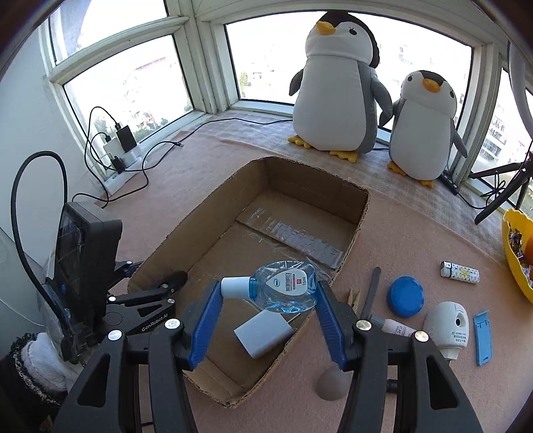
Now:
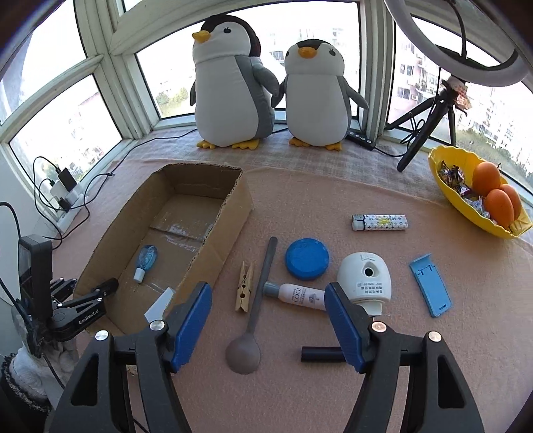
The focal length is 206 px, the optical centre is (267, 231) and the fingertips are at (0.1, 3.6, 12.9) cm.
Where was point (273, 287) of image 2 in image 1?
[376, 320]
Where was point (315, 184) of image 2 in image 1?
[413, 220]
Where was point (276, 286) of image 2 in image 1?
[379, 319]
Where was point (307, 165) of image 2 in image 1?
[405, 196]
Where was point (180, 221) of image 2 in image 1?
[278, 225]
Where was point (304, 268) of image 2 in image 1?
[404, 306]
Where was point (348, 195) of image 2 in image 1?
[438, 238]
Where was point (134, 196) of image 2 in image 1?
[228, 181]
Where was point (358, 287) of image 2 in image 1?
[452, 335]
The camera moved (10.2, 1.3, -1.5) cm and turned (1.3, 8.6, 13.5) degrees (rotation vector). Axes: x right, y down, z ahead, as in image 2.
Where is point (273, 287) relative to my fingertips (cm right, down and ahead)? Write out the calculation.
In image 1: (376, 320)
Lens distortion: too large to triangulate
Depth by eye ≈ 20.7 cm
Right of the camera ≈ 0.7 cm
Down from the camera ≈ 5.8 cm
Offset = (right, down, depth) − fingertips = (0.7, 5.8, 20.7) − (0.1, 3.6, 12.9) = (0.6, 2.2, 7.8) cm
Between the fingers? no
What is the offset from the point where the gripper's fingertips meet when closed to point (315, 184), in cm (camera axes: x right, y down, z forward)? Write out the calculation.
In image 1: (413, 220)
Lens distortion: too large to triangulate
Depth by eye ≈ 30.8 cm
Right of the camera ≈ 7.5 cm
Down from the camera ≈ -7.3 cm
Offset = (right, down, depth) − fingertips = (7.5, -7.3, 30.8) − (0.1, 3.6, 12.9) = (7.4, -10.9, 17.9) cm
Between the fingers? no
